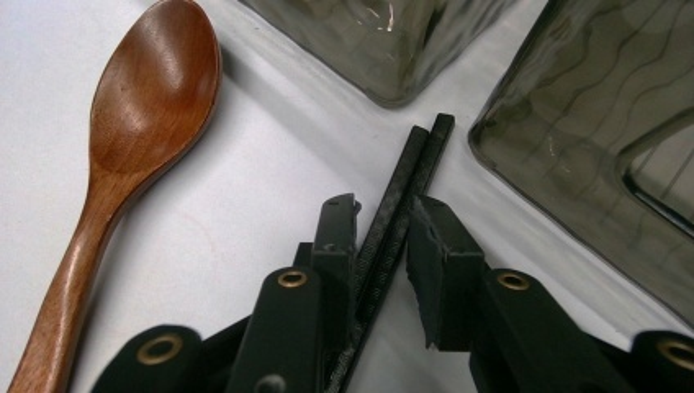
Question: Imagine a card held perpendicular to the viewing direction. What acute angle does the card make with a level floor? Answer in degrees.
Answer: About 21°.

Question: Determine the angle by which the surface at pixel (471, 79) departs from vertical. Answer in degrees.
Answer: About 90°.

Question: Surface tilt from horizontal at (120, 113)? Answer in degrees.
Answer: About 18°.

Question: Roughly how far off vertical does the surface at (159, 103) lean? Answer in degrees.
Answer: About 72°.

